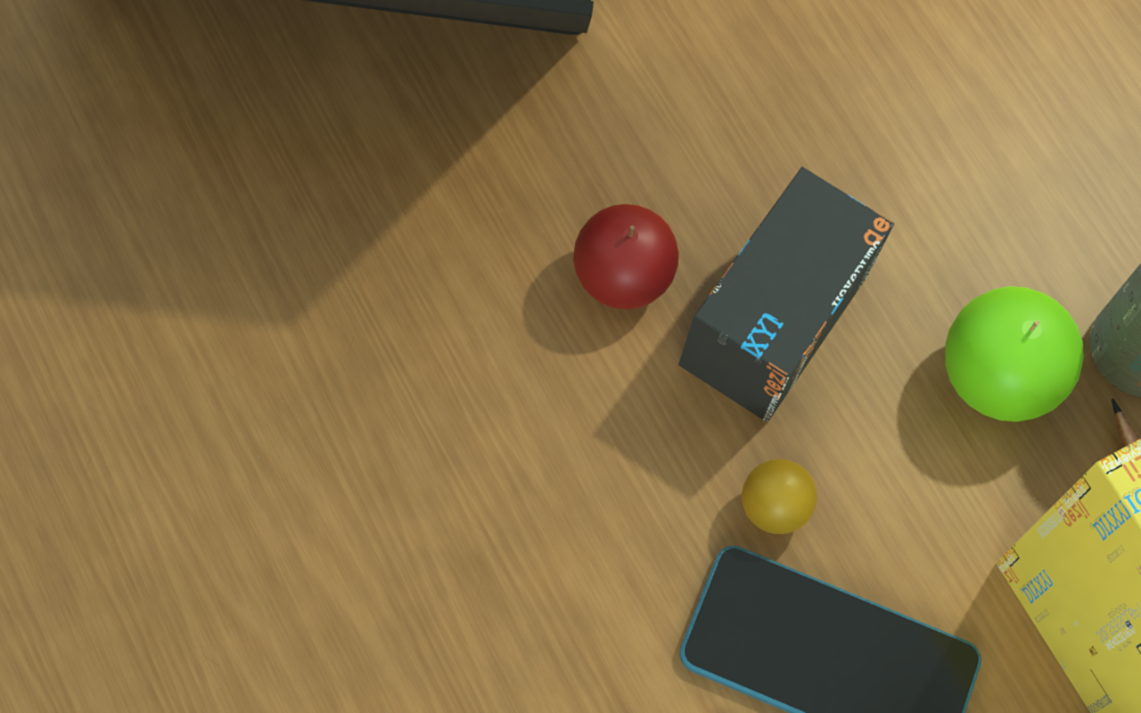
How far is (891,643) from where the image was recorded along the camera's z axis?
1.049m

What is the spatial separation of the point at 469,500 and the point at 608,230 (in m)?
0.176

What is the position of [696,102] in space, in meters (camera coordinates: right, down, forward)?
(0.080, -0.162, 1.184)

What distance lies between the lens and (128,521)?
105.5cm

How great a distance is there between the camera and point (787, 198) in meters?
1.077

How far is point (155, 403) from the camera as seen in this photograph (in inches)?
42.63

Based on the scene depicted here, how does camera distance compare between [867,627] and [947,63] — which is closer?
[867,627]

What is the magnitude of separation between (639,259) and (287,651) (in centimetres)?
29.9

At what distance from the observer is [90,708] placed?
1013 millimetres

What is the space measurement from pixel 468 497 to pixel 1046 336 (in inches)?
13.49

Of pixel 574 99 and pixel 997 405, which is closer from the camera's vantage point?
pixel 997 405

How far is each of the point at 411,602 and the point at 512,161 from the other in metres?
0.288

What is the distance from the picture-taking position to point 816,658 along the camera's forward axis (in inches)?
41.04

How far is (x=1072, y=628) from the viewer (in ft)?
3.353

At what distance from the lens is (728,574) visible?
105.8 centimetres

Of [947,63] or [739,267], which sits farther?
[947,63]

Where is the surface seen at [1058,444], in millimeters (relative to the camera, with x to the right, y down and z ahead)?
(292, 52, 1111)

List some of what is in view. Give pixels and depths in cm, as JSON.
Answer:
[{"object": "ball", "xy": [779, 496], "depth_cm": 104.2}, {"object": "box", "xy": [783, 293], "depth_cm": 105.4}]
